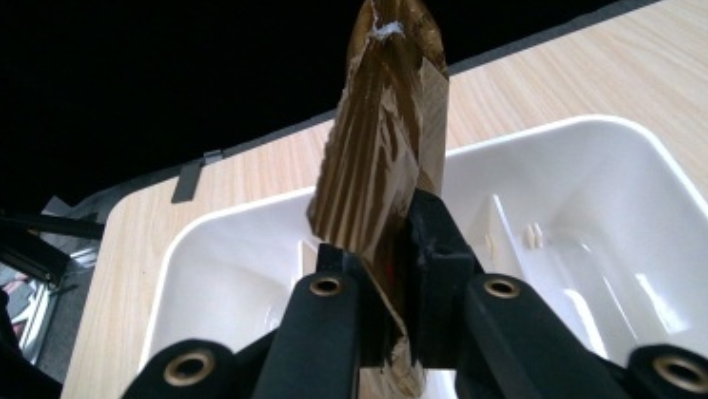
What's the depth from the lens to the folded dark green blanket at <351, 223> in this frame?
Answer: This photo doesn't show any folded dark green blanket.
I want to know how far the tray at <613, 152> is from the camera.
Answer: 193 mm.
